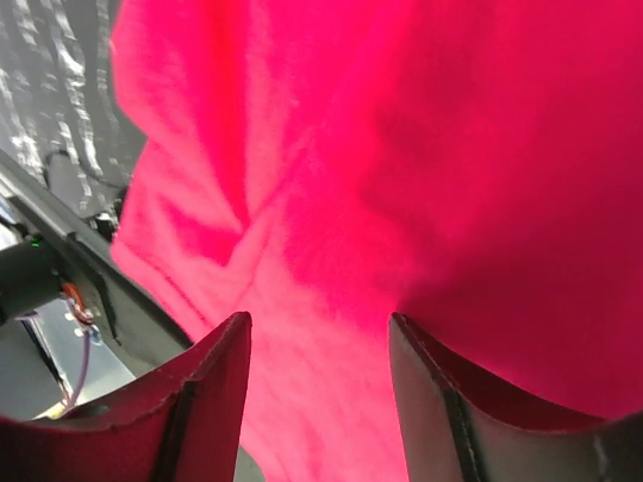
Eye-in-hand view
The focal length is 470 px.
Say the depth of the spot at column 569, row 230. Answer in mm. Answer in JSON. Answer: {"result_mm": 106}
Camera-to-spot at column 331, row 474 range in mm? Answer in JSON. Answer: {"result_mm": 213}
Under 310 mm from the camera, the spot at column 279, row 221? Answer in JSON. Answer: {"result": true}
